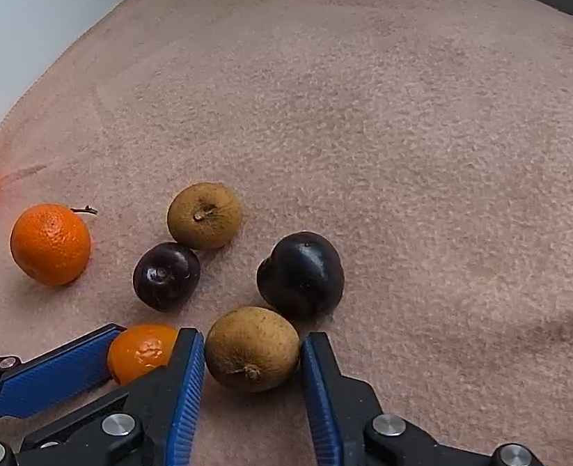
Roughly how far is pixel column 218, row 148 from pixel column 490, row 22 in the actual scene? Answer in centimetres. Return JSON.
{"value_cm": 15.0}

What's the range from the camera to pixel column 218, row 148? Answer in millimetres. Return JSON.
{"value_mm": 187}

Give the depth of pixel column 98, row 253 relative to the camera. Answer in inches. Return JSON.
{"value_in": 7.0}

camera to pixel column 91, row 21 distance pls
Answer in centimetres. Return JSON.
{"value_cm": 29.9}

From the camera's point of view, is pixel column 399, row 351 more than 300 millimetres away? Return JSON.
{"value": false}

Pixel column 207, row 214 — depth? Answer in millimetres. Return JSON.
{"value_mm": 148}

